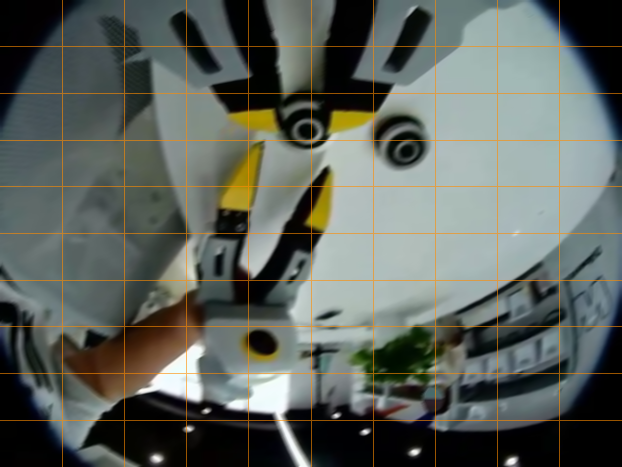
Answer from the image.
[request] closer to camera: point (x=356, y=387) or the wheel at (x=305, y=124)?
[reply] The wheel at (x=305, y=124)
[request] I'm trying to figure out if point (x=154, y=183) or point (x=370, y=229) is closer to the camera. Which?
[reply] Point (x=154, y=183)
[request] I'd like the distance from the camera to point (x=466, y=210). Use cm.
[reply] About 21.2 cm
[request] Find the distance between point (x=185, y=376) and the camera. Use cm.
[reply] About 326.1 cm
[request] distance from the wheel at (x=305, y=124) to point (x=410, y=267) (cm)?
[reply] About 32.5 cm
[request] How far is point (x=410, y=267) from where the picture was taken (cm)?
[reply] About 34.1 cm
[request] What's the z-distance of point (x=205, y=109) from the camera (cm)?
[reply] About 12.5 cm
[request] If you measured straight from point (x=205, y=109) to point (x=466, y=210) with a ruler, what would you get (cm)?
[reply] About 30.6 cm
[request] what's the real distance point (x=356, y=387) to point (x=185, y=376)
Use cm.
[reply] About 379.8 cm
